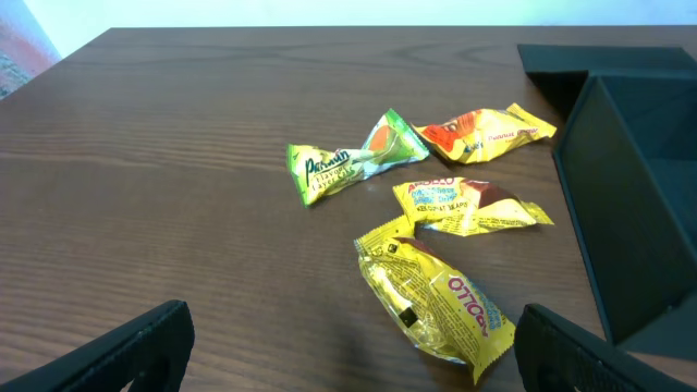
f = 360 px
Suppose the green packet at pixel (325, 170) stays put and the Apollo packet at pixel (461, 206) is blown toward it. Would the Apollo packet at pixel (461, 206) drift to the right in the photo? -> No
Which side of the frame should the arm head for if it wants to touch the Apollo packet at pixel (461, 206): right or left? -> Right
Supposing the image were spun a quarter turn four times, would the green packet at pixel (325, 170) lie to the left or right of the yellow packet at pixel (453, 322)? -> Left
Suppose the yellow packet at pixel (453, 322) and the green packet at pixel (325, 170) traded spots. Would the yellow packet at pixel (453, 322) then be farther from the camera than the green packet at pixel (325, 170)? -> Yes
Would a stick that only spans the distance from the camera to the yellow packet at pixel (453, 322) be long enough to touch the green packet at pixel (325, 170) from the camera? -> No
